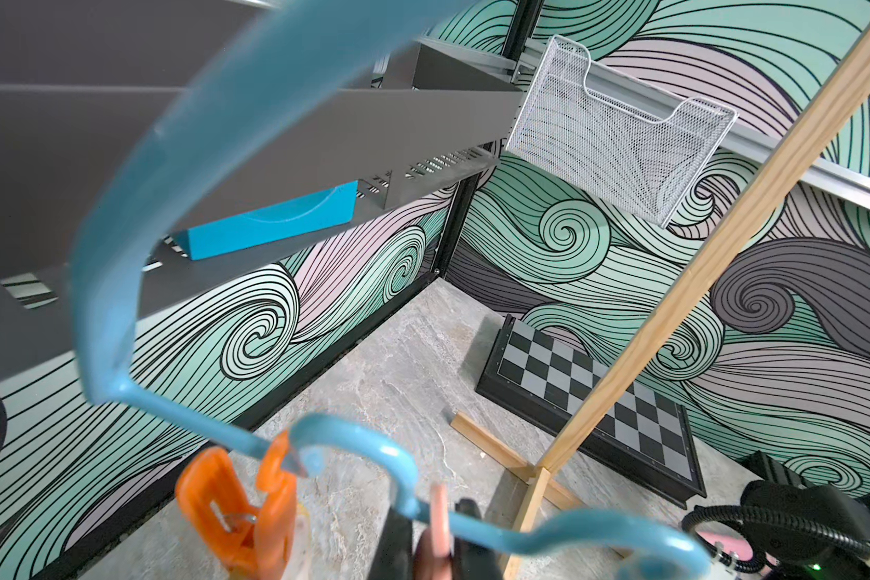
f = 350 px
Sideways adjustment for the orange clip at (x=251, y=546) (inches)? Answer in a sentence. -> The sideways correction needed to align the end effector with the orange clip at (x=251, y=546) is 2.0 in to the left.
